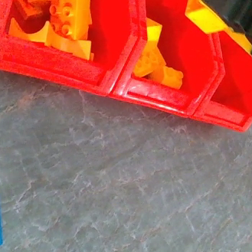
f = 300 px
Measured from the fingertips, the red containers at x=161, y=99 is 24.9 cm away.
